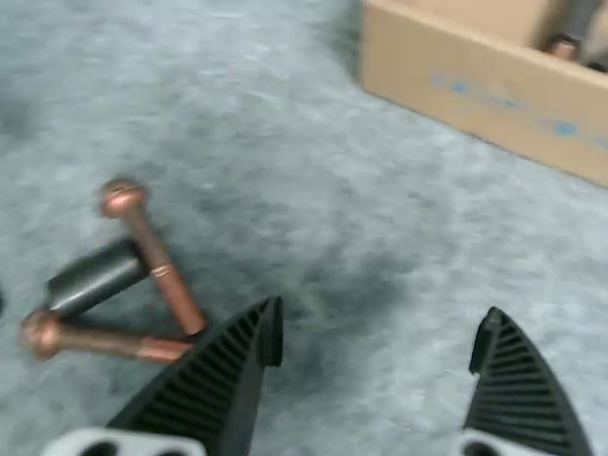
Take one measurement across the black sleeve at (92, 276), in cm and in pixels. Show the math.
Actual span ≈ 1.9 cm
Opposite edges: (81, 257), (105, 300)
Apparent span = √((105 − 81)² + (300 − 257)²) = 49 px
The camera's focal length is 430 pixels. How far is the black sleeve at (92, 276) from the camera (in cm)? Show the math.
Distance = focal length × actual span ÷ apparent span = 430 × 1.9 ÷ 49 = 16.7 cm
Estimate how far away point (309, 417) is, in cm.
15.3
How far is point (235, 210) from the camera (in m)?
0.19
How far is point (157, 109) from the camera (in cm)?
20.9
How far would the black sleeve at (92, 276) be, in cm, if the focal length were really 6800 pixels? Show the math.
Distance = focal length × actual span ÷ apparent span = 6800 × 1.9 ÷ 49 = 263.7 cm
